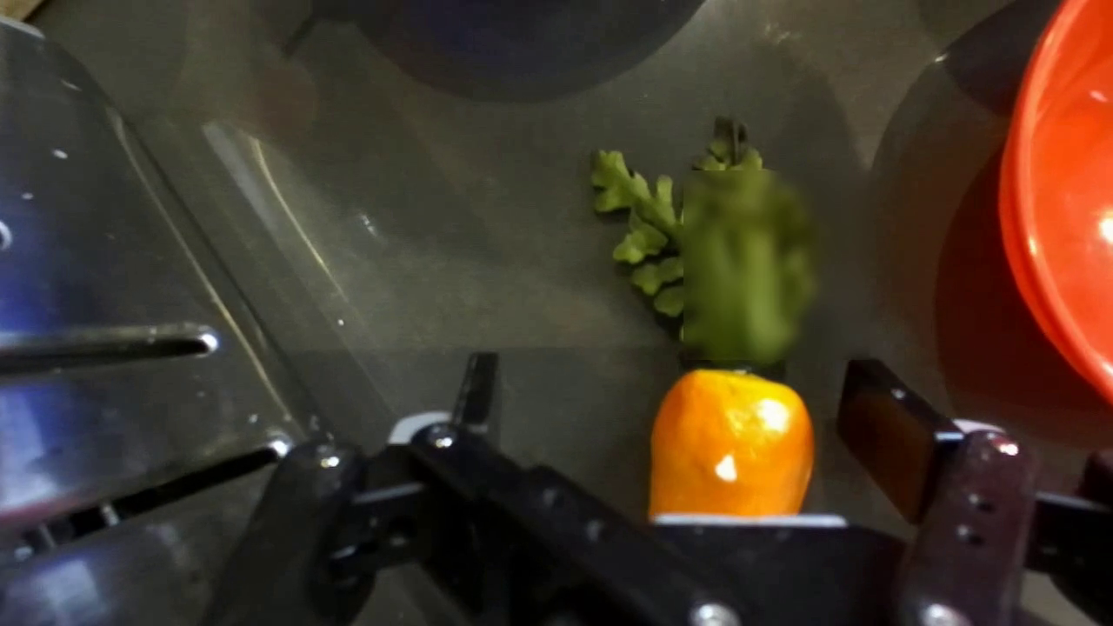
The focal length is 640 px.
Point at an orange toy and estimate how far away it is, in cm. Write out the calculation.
Pixel: (732, 429)
Edges: (651, 444), (813, 444)
Size in the image = 813 - 651 = 162 px
Real size ≈ 4.0 cm
Depth = focal length · real size / size in the image = 640 · 4.0 / 162 = 15.8 cm
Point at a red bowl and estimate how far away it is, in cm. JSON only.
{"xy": [1056, 168], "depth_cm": 16.9}
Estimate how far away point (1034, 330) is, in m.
0.173
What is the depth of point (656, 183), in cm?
19.5
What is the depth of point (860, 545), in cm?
9.2
